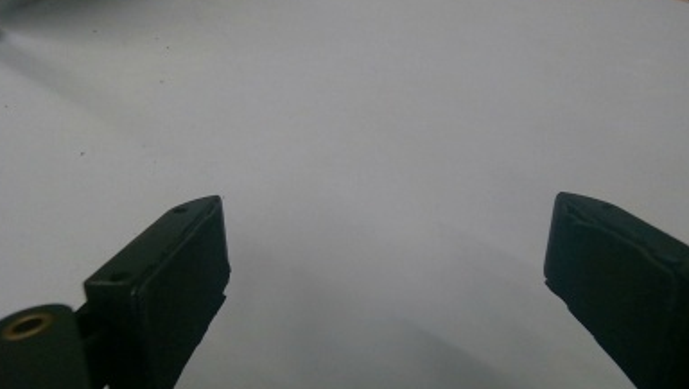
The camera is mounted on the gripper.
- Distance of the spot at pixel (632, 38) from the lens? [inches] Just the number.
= 11.1
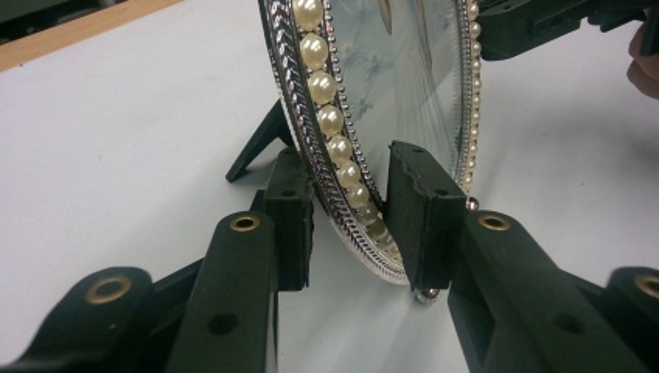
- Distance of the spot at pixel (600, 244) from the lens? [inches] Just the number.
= 7.0
